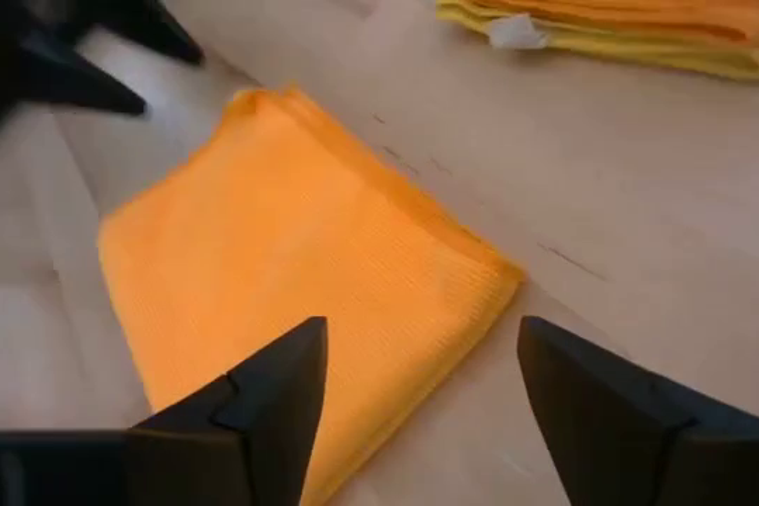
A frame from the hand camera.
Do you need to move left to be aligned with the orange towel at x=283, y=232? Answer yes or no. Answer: yes
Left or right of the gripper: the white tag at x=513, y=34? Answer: right
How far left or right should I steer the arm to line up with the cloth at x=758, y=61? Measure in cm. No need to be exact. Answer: right 11 centimetres
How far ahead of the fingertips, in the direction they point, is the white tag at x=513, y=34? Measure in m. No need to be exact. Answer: 0.12 metres
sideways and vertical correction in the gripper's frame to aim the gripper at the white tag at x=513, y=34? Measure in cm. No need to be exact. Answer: right 4 centimetres / up 8 centimetres
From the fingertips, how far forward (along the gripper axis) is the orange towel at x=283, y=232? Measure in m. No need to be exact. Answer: 0.10 metres
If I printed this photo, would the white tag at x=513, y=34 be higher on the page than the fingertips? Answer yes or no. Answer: yes
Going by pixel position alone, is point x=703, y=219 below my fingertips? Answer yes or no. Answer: no
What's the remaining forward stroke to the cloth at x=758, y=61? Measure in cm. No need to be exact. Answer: 7 centimetres
